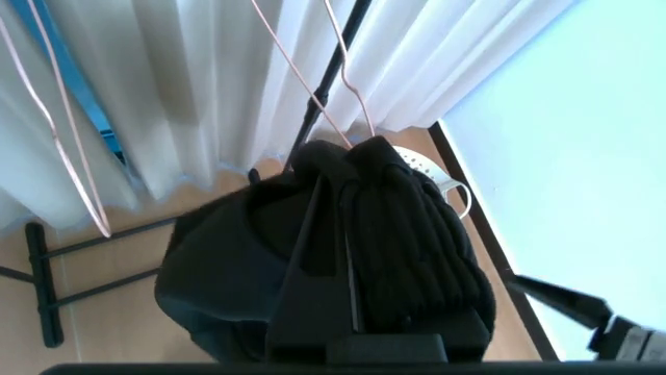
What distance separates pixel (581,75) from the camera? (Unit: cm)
112.6 centimeters

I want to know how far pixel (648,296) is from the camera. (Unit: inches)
44.0 inches

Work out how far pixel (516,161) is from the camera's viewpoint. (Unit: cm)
142.2 centimeters

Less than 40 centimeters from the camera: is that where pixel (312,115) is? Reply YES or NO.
NO

